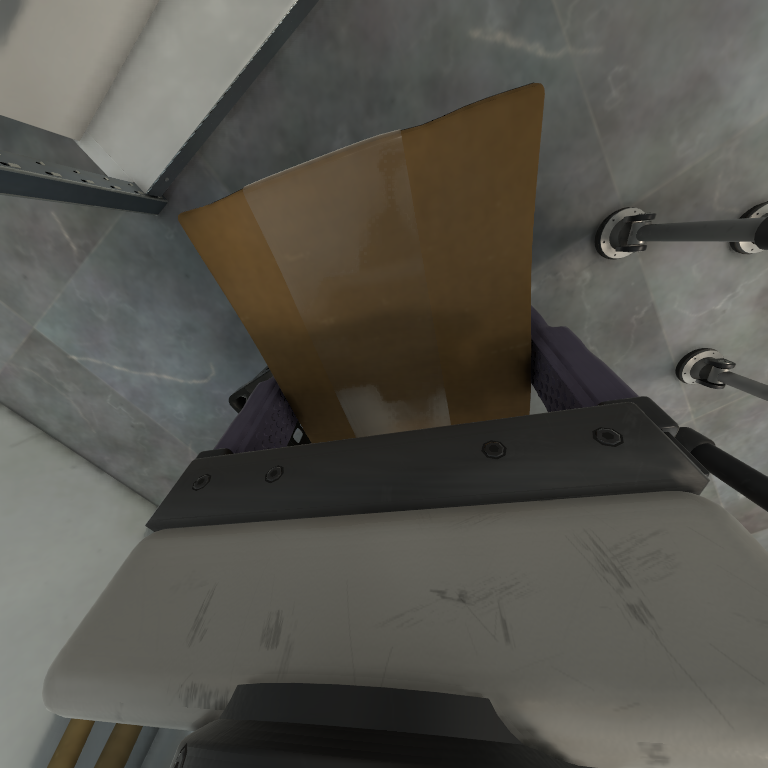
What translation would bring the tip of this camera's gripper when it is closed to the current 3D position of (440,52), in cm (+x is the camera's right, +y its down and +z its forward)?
(8.9, -55.7, 34.1)

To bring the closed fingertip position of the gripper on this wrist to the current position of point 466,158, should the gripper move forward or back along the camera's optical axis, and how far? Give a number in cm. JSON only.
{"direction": "back", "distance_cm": 8.0}

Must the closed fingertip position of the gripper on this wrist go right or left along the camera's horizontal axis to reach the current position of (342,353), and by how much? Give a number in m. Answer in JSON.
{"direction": "left", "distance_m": 0.025}

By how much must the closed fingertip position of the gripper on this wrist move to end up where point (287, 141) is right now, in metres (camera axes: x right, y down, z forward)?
(-0.198, -0.452, 0.399)

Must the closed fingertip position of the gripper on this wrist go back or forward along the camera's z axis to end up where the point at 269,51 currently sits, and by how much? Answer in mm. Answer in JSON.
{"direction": "forward", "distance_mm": 319}

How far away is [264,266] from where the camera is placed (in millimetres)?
91

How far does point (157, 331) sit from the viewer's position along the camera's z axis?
2.380 feet

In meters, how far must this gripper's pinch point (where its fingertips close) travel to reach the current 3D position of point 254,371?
0.717

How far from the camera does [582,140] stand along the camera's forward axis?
1.769 feet

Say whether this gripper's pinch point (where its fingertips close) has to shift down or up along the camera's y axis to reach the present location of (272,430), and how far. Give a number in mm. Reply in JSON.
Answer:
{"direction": "down", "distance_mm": 41}

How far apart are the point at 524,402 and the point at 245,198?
0.120 meters

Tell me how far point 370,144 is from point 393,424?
99 mm

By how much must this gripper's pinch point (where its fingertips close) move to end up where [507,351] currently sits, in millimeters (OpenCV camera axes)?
(36, 10, -48)

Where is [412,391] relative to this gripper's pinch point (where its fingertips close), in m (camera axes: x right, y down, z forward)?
(0.003, 0.025, -0.032)

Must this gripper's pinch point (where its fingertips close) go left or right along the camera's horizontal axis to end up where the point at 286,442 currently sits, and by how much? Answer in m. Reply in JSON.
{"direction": "left", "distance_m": 0.052}

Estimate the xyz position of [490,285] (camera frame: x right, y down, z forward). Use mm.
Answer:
(34, -31, 90)

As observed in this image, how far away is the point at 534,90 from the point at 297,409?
0.124m

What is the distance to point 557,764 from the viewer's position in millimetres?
29

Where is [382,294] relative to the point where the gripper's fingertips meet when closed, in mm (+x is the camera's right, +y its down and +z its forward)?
(-10, -8, -57)

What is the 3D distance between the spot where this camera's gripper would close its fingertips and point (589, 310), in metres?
0.733
